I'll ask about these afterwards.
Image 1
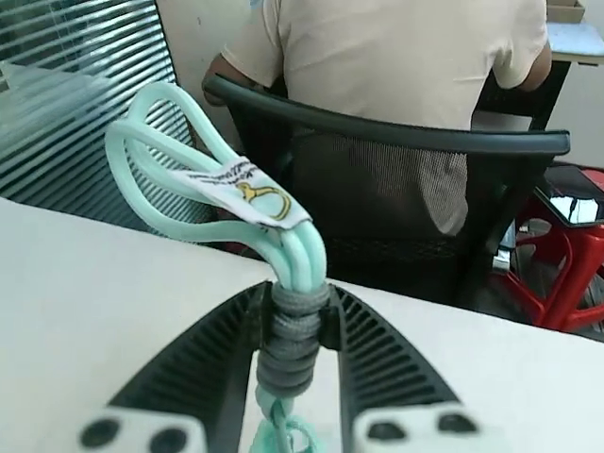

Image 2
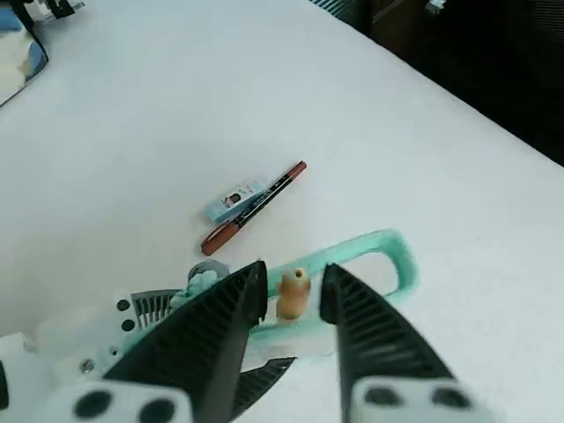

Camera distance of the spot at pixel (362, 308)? 0.106 metres
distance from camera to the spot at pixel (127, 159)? 0.425 metres
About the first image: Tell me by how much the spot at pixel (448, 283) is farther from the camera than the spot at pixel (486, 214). 0.142 metres
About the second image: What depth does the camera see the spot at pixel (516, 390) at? 0.345 metres
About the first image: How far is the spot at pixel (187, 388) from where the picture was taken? 0.087 metres
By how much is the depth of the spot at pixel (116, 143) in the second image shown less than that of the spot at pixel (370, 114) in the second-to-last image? 0.286 metres
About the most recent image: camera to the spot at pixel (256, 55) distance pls 0.495 metres
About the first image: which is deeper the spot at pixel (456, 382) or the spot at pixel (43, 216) the spot at pixel (43, 216)
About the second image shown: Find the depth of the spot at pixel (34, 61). 0.447 metres
